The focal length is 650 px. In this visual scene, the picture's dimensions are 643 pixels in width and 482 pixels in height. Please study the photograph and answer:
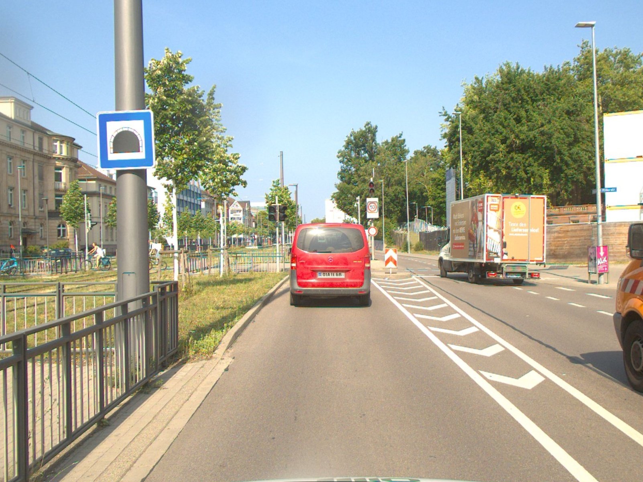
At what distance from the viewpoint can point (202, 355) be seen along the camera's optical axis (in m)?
8.49

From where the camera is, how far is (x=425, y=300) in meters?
16.1

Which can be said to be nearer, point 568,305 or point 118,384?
point 118,384

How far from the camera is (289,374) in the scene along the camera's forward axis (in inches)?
294

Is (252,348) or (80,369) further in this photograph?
(252,348)

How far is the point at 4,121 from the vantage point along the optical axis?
77.2m

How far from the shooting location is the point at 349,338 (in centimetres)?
1013

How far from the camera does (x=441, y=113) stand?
5899 cm

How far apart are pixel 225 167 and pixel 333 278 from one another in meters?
12.4

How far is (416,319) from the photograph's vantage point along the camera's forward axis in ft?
40.2

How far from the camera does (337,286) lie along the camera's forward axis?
14.2 meters

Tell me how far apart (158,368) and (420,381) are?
285cm

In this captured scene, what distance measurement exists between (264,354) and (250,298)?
7.09 m

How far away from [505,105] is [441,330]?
48.7 metres

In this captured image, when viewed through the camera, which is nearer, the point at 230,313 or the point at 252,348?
the point at 252,348

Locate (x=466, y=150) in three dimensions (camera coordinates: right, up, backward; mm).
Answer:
(13149, 7782, -58479)

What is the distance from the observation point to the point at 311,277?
1416cm

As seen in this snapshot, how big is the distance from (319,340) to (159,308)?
3.40 meters

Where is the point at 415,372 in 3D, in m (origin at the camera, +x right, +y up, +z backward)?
(1.09, -1.45, -7.47)

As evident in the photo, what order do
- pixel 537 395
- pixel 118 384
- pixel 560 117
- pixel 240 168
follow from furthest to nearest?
pixel 560 117 > pixel 240 168 > pixel 537 395 > pixel 118 384

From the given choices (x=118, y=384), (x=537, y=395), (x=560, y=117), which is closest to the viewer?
(x=118, y=384)

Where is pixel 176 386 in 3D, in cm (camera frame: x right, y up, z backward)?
(-152, -145, -685)

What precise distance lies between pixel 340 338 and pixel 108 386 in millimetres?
5081
